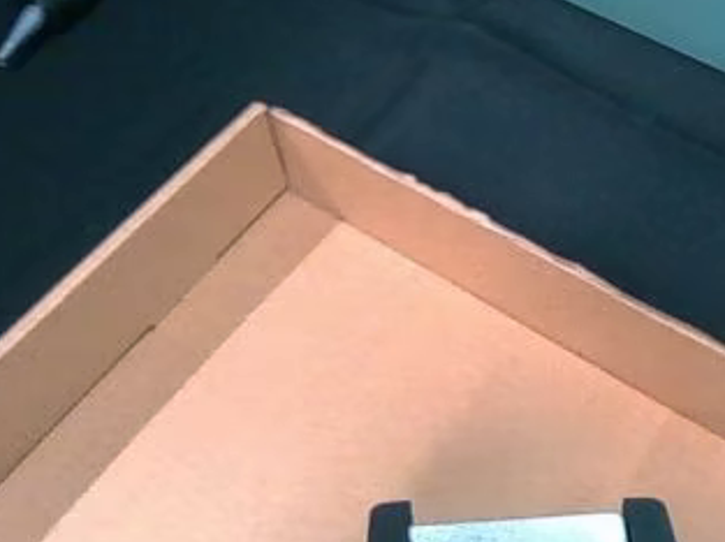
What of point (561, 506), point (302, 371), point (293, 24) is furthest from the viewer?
point (293, 24)

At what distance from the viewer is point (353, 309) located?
11.35 inches

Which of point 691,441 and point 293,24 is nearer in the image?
point 691,441

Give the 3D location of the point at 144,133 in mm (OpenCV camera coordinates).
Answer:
(-79, -51, 341)

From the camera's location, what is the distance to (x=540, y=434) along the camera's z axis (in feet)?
0.852

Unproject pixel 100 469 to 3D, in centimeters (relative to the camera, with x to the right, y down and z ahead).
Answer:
(-7.3, 5.6, 26.8)

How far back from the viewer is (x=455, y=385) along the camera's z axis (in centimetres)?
27.1

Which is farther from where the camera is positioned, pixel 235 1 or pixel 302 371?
pixel 235 1

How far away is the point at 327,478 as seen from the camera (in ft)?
0.852

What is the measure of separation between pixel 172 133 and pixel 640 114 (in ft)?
0.559

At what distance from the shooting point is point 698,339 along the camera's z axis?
23.0cm

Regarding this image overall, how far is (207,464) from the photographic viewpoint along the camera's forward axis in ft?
0.872

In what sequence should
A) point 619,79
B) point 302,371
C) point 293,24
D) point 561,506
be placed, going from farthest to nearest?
point 293,24
point 619,79
point 302,371
point 561,506

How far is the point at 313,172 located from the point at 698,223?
12.8 cm

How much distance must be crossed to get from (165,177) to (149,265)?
60 mm

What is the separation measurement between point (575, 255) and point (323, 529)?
4.59 inches

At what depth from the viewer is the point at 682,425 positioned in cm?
25.7

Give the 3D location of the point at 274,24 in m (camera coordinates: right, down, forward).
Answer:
(-0.035, -0.099, 0.364)

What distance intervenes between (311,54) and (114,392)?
150mm

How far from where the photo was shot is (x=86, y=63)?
0.363 metres

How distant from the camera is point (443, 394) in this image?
0.270m

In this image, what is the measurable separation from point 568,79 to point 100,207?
17.4cm

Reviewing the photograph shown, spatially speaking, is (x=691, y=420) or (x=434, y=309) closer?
(x=691, y=420)
